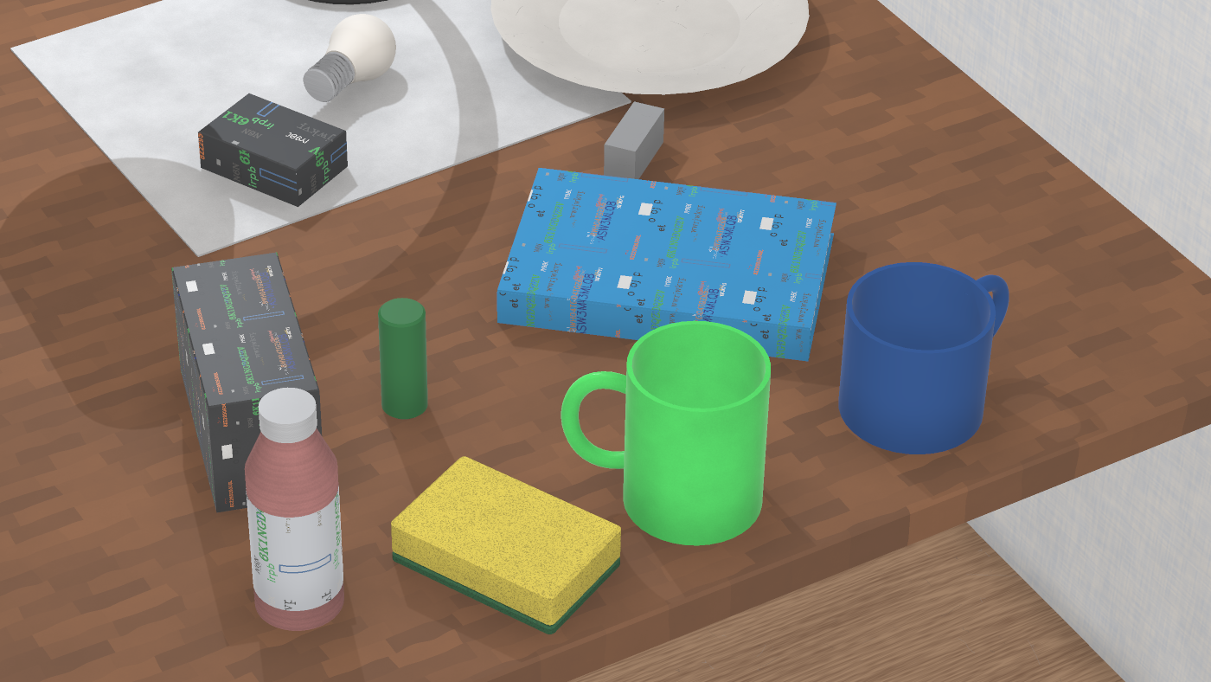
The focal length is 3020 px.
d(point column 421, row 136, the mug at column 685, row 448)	0.44 meters
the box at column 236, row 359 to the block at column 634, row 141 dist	0.38 meters
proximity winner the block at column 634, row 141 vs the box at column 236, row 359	the box
